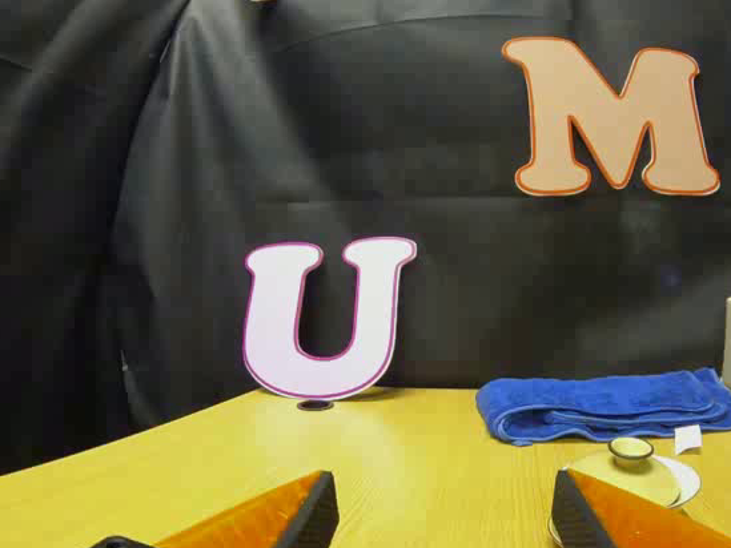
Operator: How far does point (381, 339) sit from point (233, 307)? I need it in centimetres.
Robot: approx. 35.7 cm
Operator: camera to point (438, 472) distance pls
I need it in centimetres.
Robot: approx. 36.6 cm
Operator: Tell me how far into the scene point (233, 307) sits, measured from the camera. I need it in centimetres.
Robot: approx. 86.6 cm
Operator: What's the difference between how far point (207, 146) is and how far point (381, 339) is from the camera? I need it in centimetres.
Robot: approx. 23.0 cm
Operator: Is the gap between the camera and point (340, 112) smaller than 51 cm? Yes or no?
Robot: no
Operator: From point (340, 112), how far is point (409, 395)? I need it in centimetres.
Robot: approx. 61.6 cm
